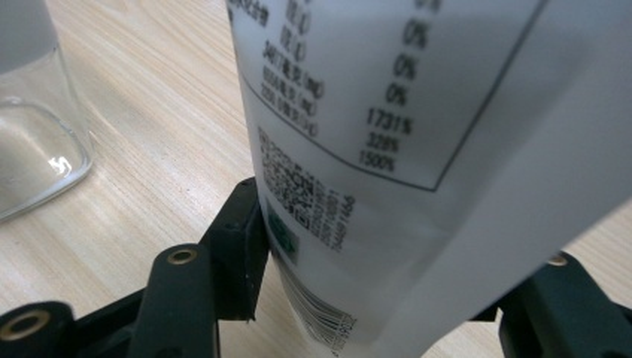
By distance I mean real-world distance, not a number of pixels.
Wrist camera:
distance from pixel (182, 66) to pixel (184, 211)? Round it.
12 centimeters.

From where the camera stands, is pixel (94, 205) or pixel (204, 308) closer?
Pixel (204, 308).

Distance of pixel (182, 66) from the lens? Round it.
23 centimeters.

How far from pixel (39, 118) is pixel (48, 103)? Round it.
1 centimeter.

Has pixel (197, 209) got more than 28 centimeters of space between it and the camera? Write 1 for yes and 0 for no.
0

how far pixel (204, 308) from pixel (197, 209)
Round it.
12 centimeters.

